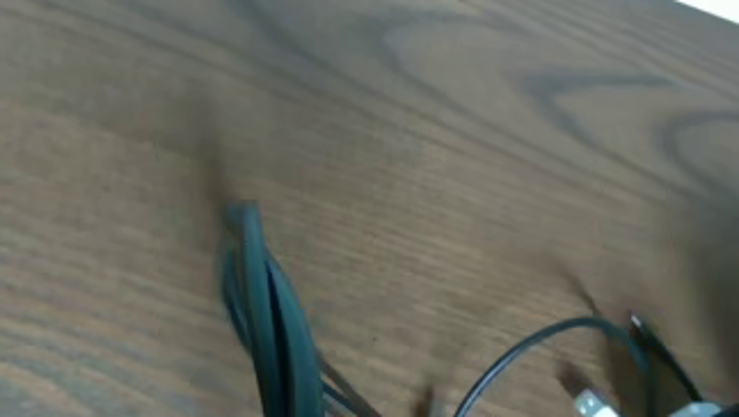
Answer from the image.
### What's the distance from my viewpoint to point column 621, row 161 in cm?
Along the camera's viewing axis, point column 621, row 161 is 48 cm out.

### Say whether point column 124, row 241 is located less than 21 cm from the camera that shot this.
no

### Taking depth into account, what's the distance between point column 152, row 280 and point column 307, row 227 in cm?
Between point column 152, row 280 and point column 307, row 227, the distance is 9 cm.

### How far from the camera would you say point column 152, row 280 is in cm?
Seen from the camera, point column 152, row 280 lies at a depth of 37 cm.

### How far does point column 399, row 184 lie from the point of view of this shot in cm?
From the lens, point column 399, row 184 is about 43 cm away.

